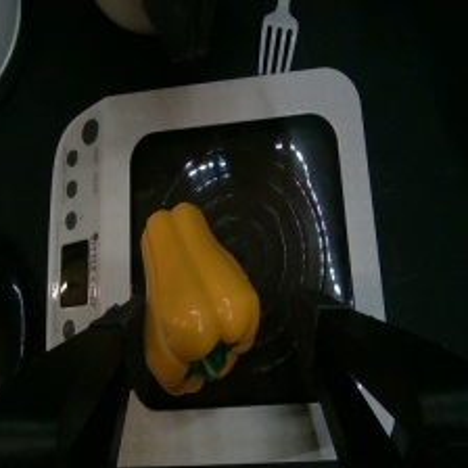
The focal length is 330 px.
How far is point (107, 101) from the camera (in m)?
0.194
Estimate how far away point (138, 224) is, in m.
0.183
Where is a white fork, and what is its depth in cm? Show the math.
Position in the image: (278, 28)
Edges: (261, 36), (294, 39)
Apparent span = sqrt((294 - 261)^2 + (39 - 36)^2) = 33 px
Actual span: about 2.4 cm
Distance = focal length * actual span / apparent span = 330 * 2.4 / 33 = 24.0 cm
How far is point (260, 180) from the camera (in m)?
0.180
